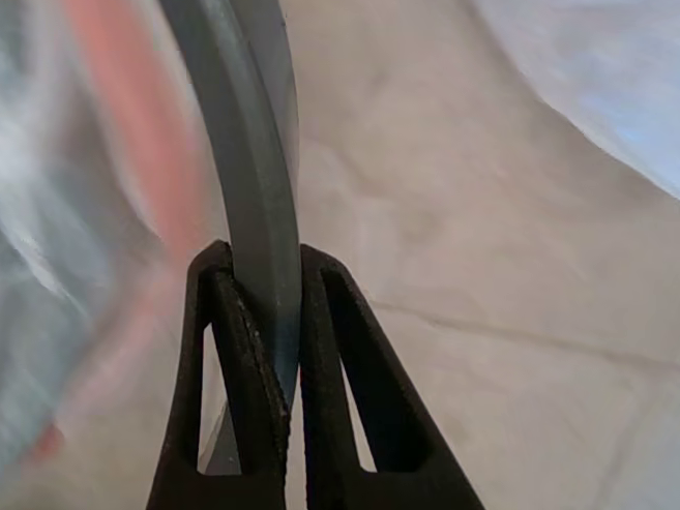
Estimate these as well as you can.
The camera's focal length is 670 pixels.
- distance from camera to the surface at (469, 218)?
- Close to 0.460 meters.
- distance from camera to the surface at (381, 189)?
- Close to 0.455 meters.
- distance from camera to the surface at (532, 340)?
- Close to 0.485 meters.
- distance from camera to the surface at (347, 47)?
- Close to 0.428 meters.
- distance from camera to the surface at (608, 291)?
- Close to 0.473 meters.
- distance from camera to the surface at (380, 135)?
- Close to 0.444 meters.
